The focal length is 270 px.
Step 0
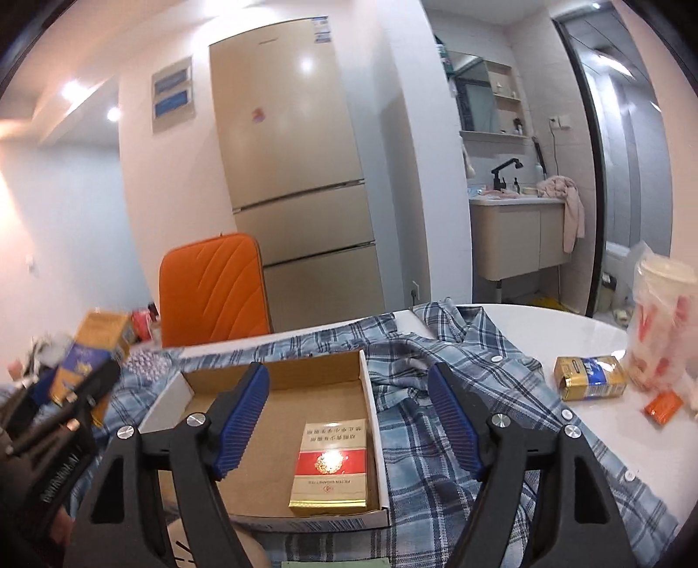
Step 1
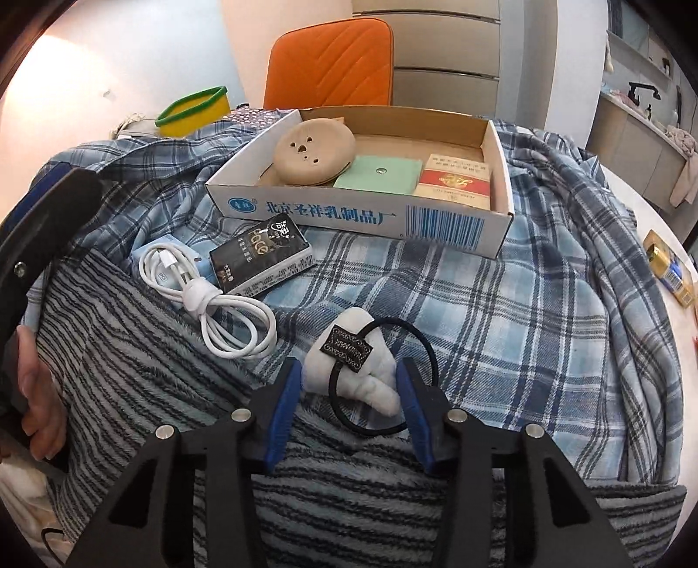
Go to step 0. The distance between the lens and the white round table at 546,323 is 32 centimeters.
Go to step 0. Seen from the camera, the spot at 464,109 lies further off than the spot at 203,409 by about 104 centimeters.
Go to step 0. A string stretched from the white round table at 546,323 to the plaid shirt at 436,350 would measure 21 centimeters.
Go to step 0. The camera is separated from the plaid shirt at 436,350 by 28 centimeters.
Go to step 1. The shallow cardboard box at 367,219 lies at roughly 18 centimeters from the camera.
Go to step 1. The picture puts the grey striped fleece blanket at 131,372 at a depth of 10 centimeters.
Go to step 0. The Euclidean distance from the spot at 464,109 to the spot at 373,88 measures 62 centimeters.
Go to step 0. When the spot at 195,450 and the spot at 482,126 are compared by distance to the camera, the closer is the spot at 195,450.
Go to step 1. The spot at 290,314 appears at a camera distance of 15 centimeters.
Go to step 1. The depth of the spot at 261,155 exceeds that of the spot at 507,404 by 14 centimeters.
